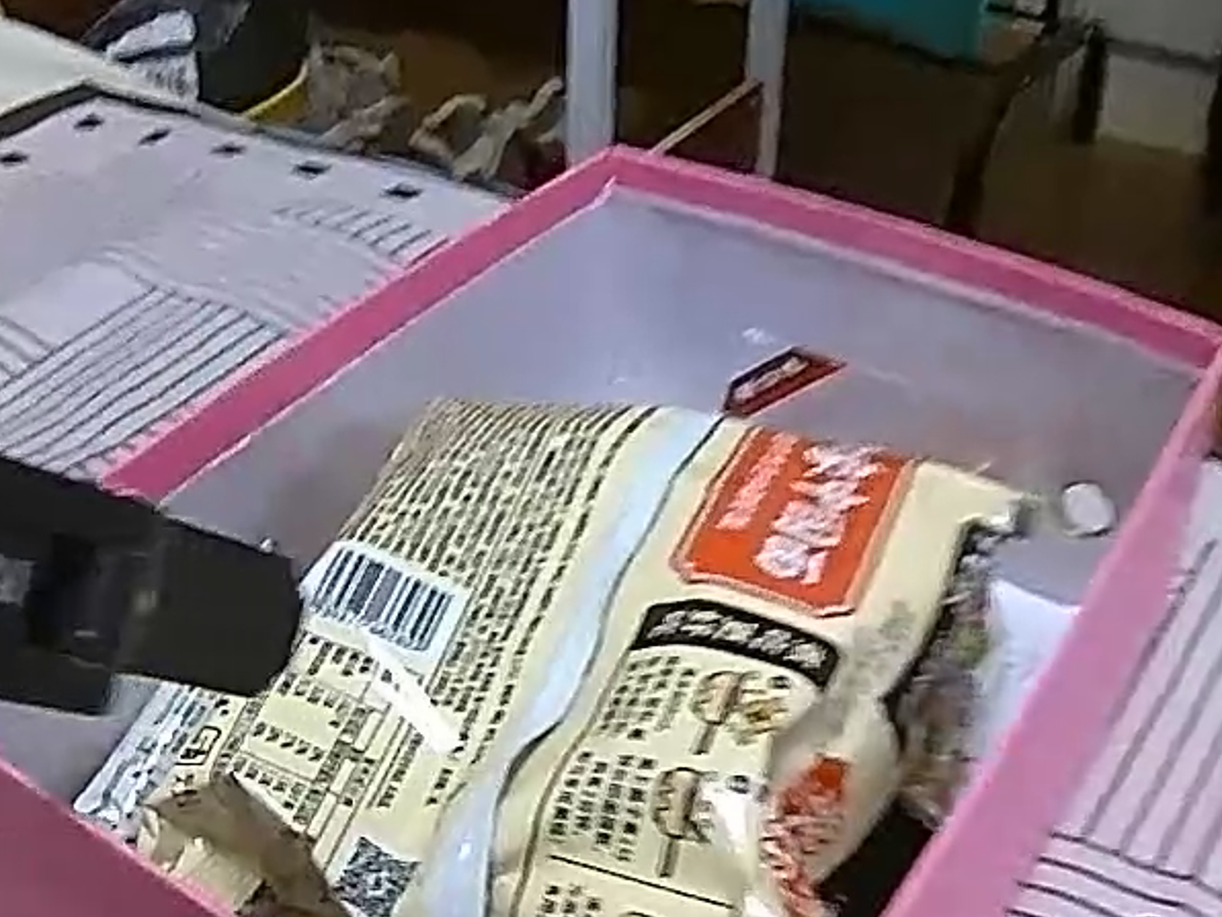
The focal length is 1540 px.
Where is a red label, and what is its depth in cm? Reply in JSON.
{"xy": [790, 526], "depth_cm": 31.3}
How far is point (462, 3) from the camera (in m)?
1.806
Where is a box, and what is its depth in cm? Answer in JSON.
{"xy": [642, 275], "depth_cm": 48.6}
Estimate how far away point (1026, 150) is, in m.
1.684
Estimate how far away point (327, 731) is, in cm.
28.2
